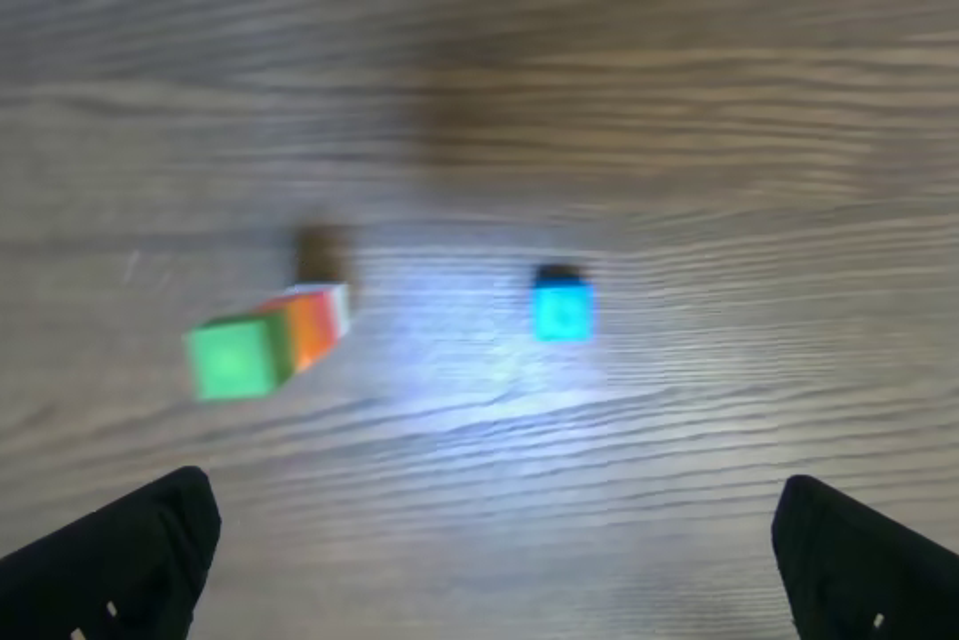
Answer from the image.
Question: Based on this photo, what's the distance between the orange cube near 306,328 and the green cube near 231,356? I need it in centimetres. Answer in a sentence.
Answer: The 3D distance between the orange cube near 306,328 and the green cube near 231,356 comes to 4 centimetres.

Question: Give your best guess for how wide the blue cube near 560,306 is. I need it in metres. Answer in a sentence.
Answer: A grasp on the blue cube near 560,306 requires a jaw opening of about 0.03 metres.

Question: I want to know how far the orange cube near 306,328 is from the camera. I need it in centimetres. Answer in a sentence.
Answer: Measured from the camera, the orange cube near 306,328 is 24 centimetres away.

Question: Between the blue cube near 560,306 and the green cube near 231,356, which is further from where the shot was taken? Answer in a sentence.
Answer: In this photo, of the green cube near 231,356 and the blue cube near 560,306, the more distant one is the blue cube.

